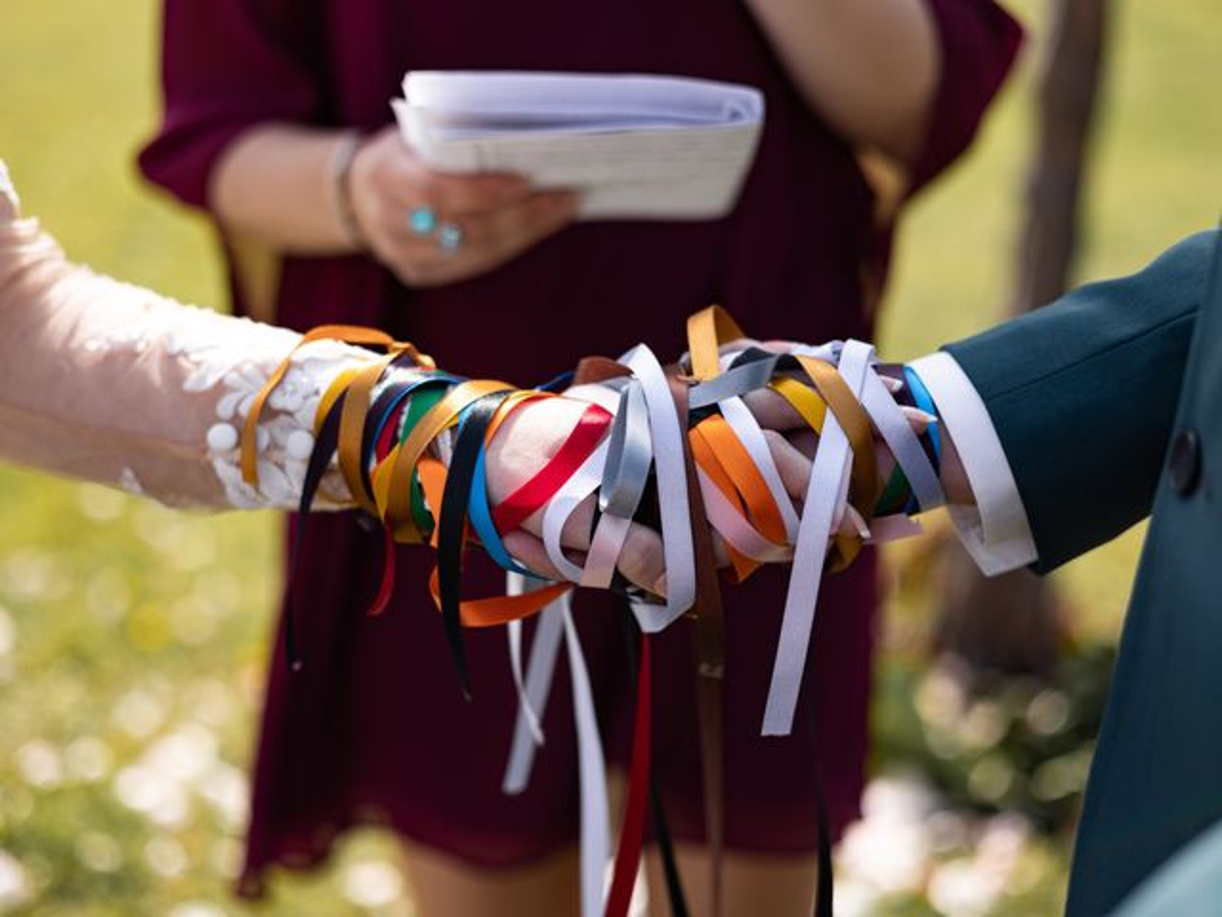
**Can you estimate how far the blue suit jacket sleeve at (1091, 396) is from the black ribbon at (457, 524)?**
0.264 metres.

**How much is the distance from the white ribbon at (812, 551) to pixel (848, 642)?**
0.356 metres.

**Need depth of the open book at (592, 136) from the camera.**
1.157 metres.

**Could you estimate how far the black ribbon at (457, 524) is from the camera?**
0.987 metres.

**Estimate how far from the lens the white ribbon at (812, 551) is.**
0.966 metres.

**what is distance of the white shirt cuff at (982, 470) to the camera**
0.998 metres.

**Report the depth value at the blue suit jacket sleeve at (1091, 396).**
0.989 metres.

